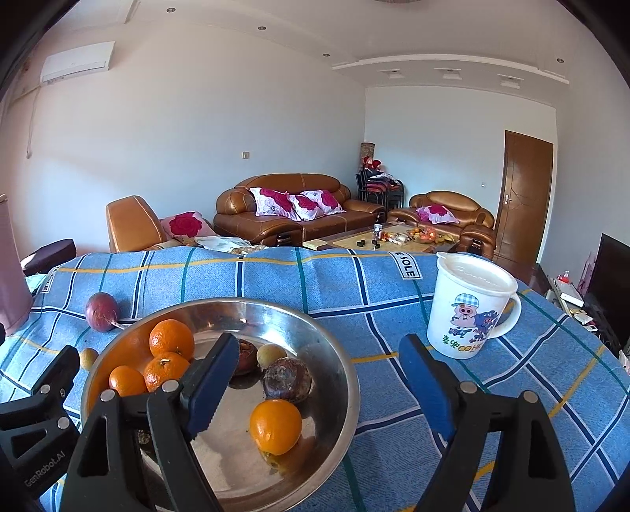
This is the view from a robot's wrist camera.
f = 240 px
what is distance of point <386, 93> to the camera I'd estimate 3.50m.
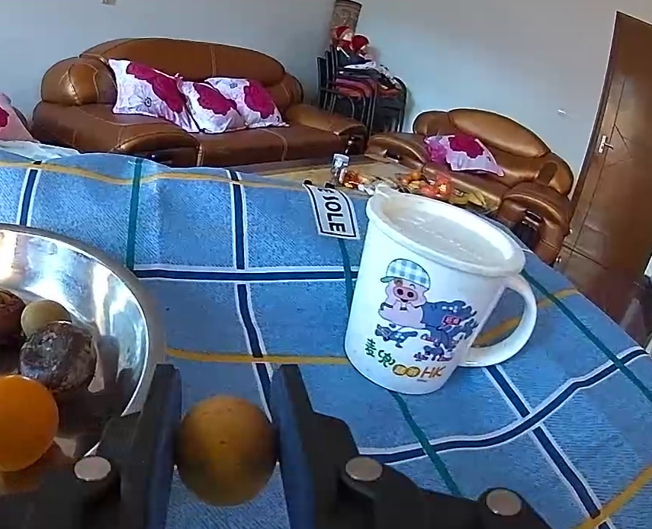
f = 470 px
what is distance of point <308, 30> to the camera I'd estimate 3.90m.
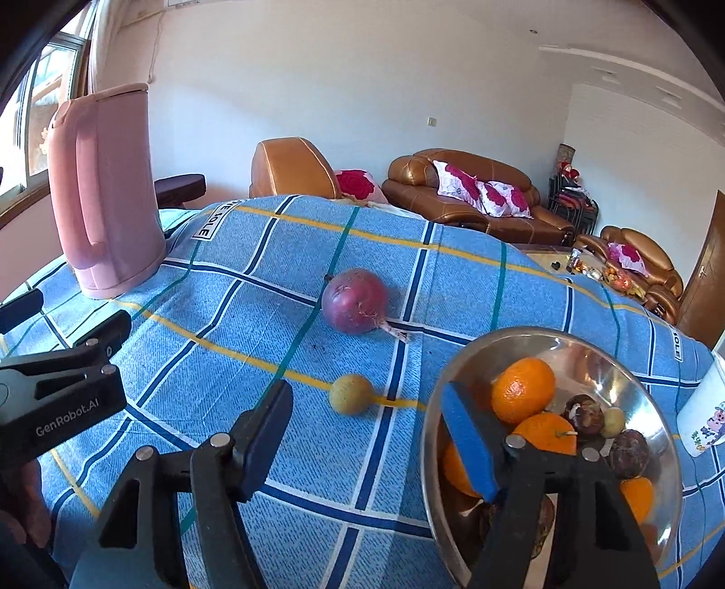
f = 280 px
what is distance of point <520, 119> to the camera I'd estimate 2.43m.
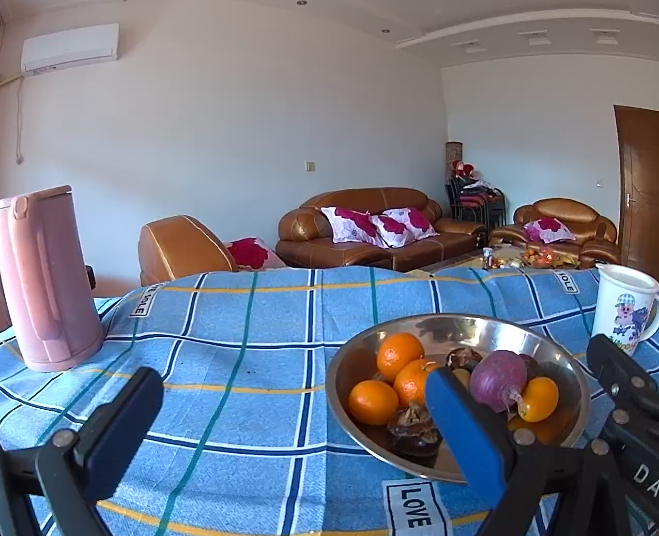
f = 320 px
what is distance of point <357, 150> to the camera I'd estimate 3.22m.
